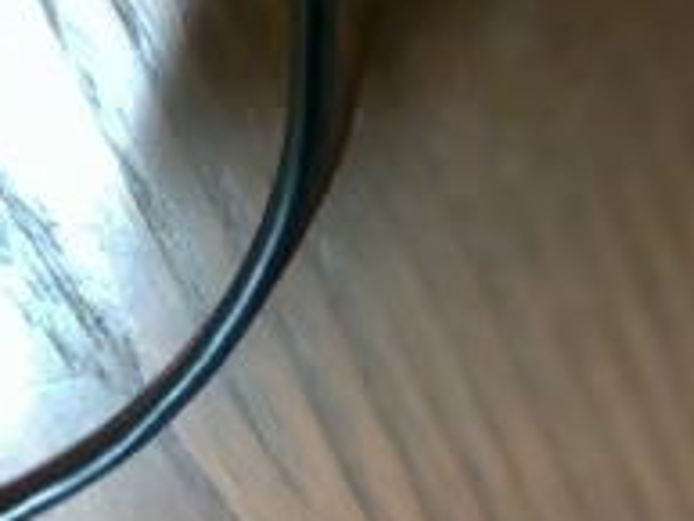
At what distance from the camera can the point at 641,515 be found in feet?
0.52

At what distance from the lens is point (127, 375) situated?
0.501 ft

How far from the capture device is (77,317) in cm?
14.9

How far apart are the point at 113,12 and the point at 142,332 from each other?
1.62 inches

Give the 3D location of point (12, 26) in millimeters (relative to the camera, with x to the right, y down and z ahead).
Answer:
(-39, -27, 135)

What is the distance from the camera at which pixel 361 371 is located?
0.498ft

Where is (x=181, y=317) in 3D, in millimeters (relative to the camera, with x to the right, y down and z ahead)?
(-21, 7, 149)

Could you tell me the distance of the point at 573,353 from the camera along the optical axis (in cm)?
15.0

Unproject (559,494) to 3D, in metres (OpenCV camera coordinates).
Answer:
(0.029, 0.031, 0.159)

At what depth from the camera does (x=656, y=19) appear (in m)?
0.13

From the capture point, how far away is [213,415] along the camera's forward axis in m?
0.15

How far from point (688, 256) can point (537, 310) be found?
0.065 ft

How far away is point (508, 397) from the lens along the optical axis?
15.3cm

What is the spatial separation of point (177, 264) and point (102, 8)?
1.29 inches

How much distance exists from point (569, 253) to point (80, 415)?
0.219 ft

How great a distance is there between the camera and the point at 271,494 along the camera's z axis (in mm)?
160

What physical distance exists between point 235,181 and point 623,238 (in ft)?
0.16

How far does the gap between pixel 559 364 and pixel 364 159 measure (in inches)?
1.47
